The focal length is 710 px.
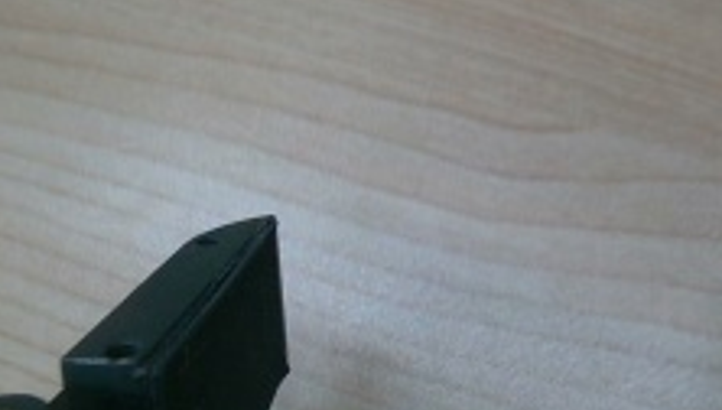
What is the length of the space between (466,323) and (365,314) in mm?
17

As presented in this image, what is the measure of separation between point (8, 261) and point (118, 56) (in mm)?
47

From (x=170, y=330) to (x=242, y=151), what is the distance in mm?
75

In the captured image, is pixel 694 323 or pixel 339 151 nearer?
pixel 694 323

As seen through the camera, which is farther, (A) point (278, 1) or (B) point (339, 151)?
(A) point (278, 1)

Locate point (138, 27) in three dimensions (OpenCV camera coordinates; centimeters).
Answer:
(-4.7, -3.8, 16.3)

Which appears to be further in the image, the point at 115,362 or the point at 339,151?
the point at 339,151

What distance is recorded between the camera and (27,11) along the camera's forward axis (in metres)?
0.17

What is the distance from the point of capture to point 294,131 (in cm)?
14.1

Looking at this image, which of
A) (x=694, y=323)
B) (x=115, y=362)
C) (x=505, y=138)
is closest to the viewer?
(x=115, y=362)

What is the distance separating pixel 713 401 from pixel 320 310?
6.6 cm

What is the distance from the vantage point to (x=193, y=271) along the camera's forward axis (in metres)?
0.08

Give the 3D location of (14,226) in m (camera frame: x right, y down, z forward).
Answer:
(-0.065, 0.004, 0.148)

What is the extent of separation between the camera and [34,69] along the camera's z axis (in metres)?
0.17

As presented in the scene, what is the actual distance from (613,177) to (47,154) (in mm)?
112

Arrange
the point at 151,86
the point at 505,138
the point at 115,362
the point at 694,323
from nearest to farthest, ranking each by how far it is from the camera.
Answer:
the point at 115,362, the point at 694,323, the point at 505,138, the point at 151,86

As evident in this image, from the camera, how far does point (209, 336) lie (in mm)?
75

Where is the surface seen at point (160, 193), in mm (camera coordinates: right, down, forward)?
(-37, -2, 142)

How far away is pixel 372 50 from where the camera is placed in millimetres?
145

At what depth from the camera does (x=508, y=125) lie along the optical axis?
0.425 feet

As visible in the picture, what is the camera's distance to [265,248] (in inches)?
3.53

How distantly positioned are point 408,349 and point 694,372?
0.05 metres

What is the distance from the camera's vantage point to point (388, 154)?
133 mm
